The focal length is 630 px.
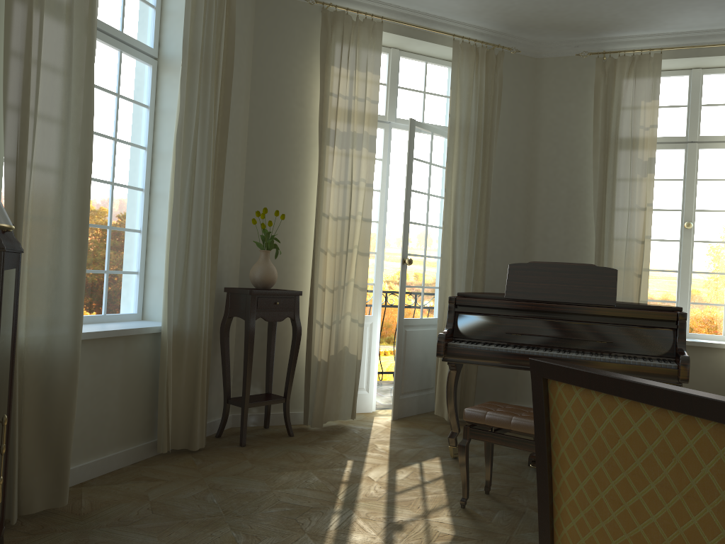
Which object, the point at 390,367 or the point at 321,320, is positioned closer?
the point at 321,320

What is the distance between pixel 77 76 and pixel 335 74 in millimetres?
2379

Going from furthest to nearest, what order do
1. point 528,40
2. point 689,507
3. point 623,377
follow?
point 528,40, point 623,377, point 689,507

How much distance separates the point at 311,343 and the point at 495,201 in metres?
2.29

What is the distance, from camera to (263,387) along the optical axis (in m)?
5.11

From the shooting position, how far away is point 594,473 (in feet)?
4.63

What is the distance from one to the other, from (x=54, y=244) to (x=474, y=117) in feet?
12.7

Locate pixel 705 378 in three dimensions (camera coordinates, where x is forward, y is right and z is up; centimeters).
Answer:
(555, 303, -94)

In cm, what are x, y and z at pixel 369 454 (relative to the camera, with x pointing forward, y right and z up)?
(447, 5, -130)

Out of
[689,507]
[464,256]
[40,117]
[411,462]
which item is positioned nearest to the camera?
[689,507]

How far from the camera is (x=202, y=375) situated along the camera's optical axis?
4279mm

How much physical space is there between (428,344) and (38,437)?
3639 mm

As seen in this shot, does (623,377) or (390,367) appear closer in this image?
(623,377)

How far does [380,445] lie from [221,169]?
2.33m

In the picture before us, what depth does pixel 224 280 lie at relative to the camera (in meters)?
4.81

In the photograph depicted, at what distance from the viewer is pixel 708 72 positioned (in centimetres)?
587

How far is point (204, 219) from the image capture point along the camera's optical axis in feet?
13.8

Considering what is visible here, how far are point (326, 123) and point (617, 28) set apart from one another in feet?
9.15

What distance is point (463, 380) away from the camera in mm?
5711

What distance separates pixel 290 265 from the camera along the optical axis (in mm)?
5177

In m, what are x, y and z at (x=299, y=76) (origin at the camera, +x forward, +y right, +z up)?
(5.18, -0.52, 1.61)

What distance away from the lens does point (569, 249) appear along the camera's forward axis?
19.7 ft

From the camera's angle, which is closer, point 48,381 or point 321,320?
point 48,381
